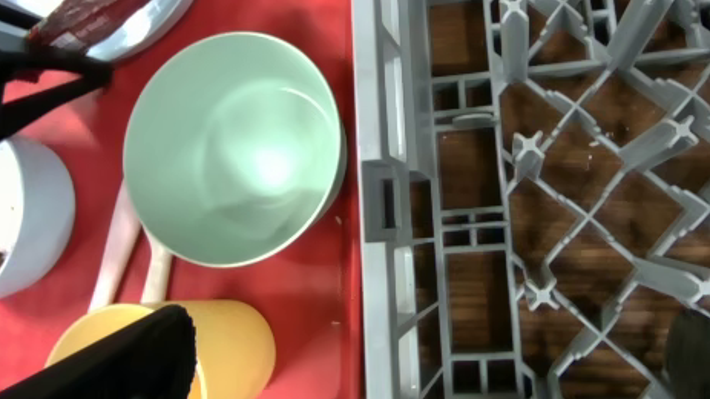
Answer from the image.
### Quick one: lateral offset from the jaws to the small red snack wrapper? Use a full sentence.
For the fingers to line up with the small red snack wrapper, the hand should shift 19 cm left.

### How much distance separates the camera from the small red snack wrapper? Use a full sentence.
From the look of it, the small red snack wrapper is 29 cm from the camera.

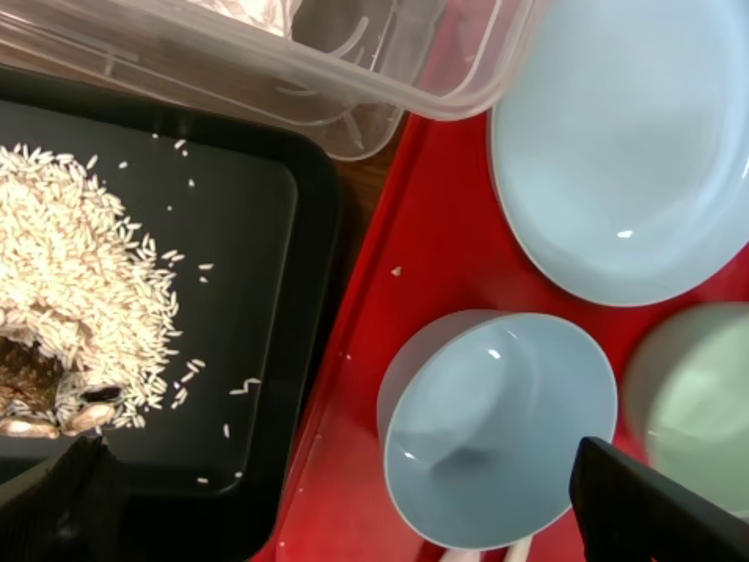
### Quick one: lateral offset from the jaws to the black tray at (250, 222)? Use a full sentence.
For the fingers to line up with the black tray, the hand should shift 4 cm left.

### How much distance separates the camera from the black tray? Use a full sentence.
From the look of it, the black tray is 22 cm from the camera.

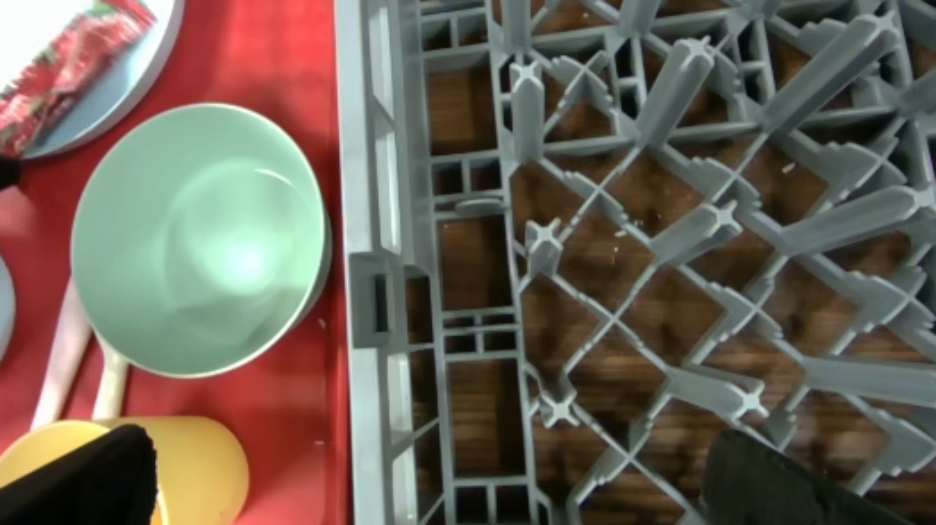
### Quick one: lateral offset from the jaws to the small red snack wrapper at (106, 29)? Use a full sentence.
For the fingers to line up with the small red snack wrapper, the hand should shift 17 cm left.

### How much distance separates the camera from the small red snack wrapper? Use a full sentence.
From the look of it, the small red snack wrapper is 31 cm from the camera.

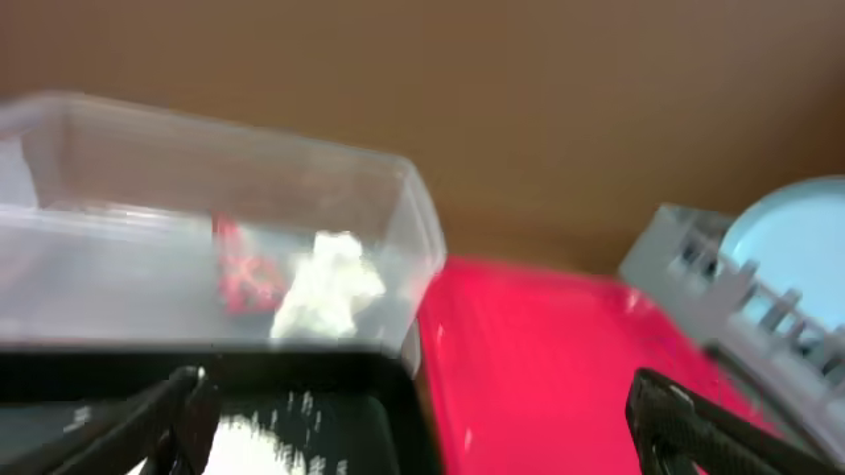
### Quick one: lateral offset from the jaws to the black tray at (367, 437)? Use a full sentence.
For the fingers to line up with the black tray, the hand should shift 3 cm left.

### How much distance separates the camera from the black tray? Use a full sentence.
From the look of it, the black tray is 27 cm from the camera.

